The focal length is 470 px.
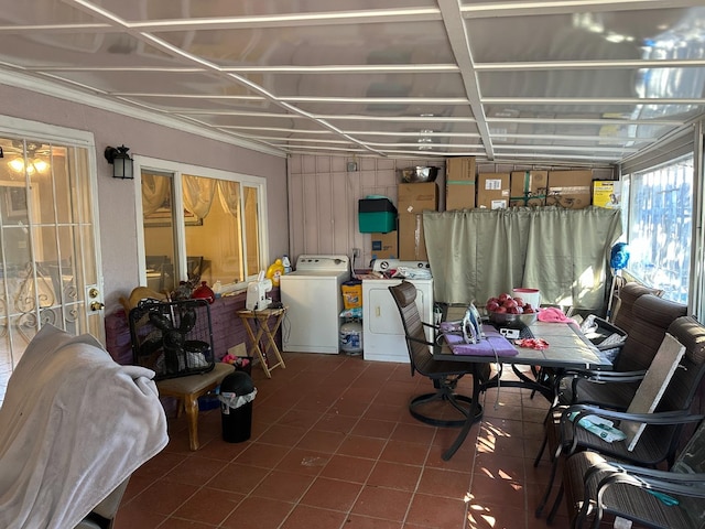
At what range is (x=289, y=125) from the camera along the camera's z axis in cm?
381

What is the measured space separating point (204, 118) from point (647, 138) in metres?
3.40

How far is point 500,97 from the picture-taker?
99.8 inches

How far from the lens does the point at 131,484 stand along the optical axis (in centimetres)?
290

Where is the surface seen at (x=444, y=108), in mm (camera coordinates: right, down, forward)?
(551, -933, 2836)

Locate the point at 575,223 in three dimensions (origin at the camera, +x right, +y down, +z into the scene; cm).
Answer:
(236, -44, 501)

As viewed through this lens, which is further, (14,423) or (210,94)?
(210,94)

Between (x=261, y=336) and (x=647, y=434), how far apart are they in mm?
3789

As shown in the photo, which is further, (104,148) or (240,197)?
(240,197)

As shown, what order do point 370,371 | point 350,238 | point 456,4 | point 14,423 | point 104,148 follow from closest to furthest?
point 456,4
point 14,423
point 104,148
point 370,371
point 350,238

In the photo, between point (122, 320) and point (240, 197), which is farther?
point (240, 197)

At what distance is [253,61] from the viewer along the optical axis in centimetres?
218

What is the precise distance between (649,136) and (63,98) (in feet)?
13.2

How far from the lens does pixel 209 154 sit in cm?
461

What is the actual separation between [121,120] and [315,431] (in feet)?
9.00

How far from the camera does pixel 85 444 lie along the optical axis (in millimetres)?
1551

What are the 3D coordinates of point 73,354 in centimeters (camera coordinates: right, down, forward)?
(-106, 34, 179)

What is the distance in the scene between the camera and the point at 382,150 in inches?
200

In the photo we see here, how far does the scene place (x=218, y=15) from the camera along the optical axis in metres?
1.69

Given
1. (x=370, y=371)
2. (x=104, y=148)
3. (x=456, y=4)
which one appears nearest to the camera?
(x=456, y=4)

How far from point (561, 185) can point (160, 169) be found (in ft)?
13.2

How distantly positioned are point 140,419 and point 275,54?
61.7 inches

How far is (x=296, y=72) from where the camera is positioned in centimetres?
227
